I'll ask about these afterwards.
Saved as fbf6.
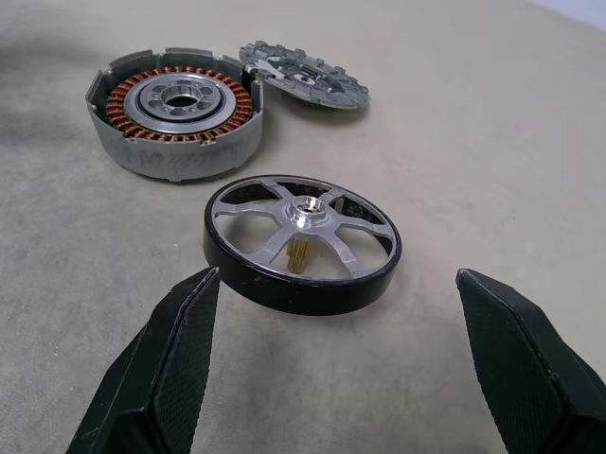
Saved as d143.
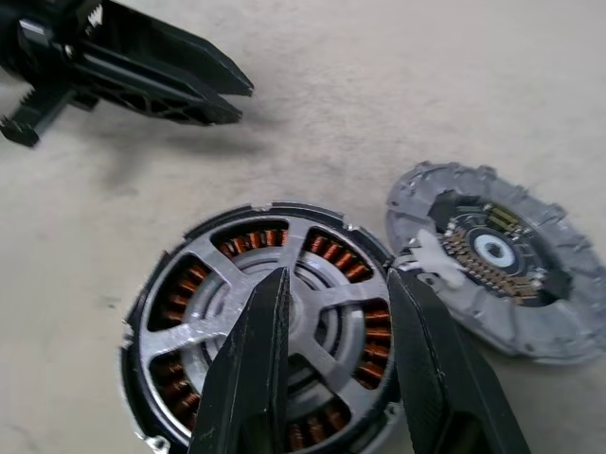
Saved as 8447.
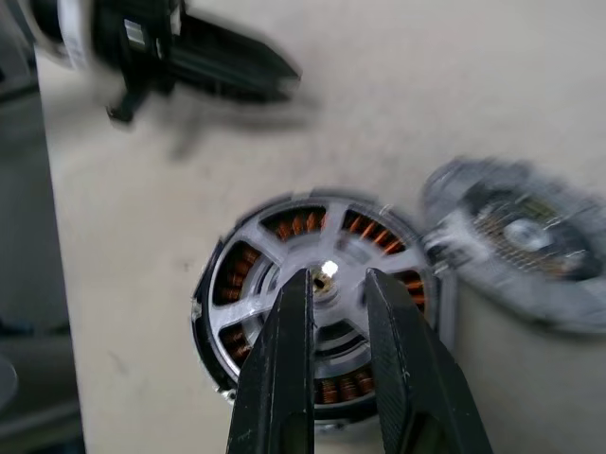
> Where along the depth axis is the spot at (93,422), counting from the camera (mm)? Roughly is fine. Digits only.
126
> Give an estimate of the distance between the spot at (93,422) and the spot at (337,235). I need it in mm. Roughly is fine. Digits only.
105
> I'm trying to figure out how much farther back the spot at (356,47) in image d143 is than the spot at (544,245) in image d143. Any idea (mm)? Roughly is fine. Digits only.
113
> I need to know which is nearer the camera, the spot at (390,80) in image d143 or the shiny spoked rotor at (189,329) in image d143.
shiny spoked rotor at (189,329) in image d143
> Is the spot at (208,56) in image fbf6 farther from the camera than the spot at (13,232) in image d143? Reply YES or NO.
YES
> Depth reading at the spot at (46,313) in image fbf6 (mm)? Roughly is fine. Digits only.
134
